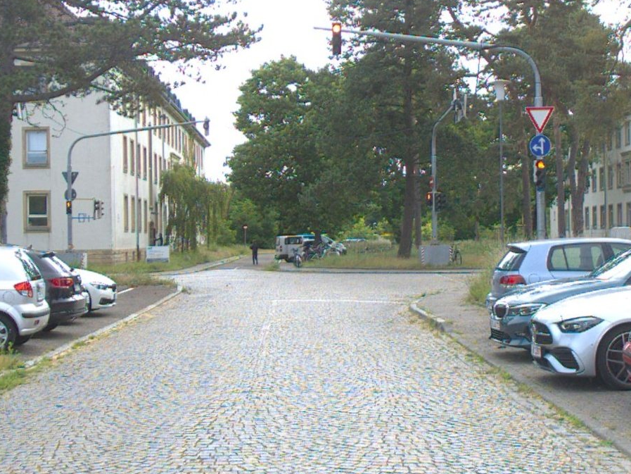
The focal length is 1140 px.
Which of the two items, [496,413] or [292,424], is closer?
[292,424]

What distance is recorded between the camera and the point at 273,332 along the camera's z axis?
18.9 m

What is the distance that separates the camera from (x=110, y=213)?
6500cm

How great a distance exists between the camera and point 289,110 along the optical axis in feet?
239

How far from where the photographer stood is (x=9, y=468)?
25.9 feet

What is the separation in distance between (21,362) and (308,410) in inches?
235

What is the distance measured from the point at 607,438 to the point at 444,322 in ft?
34.7

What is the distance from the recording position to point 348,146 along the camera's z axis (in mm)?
59983

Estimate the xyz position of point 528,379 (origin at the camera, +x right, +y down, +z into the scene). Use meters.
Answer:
(2.36, 1.50, 12.49)

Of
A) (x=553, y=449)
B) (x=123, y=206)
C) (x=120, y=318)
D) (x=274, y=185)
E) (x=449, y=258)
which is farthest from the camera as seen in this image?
(x=274, y=185)

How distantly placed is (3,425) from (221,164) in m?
66.0

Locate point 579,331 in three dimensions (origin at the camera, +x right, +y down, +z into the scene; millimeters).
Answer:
(2744, 934, 11732)

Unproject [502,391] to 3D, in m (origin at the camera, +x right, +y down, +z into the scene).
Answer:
(1.96, 1.53, 11.83)

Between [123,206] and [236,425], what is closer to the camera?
[236,425]

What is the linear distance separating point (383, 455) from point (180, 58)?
2727 centimetres

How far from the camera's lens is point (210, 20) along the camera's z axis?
116 ft

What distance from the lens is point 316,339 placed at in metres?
17.3

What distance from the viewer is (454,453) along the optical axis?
8.23 m

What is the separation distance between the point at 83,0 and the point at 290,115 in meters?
35.6

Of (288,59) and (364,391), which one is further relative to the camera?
(288,59)

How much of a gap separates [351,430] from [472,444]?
41.5 inches

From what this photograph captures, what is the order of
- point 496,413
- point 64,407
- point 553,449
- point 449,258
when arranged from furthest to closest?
1. point 449,258
2. point 64,407
3. point 496,413
4. point 553,449

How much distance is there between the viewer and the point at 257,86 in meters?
76.1
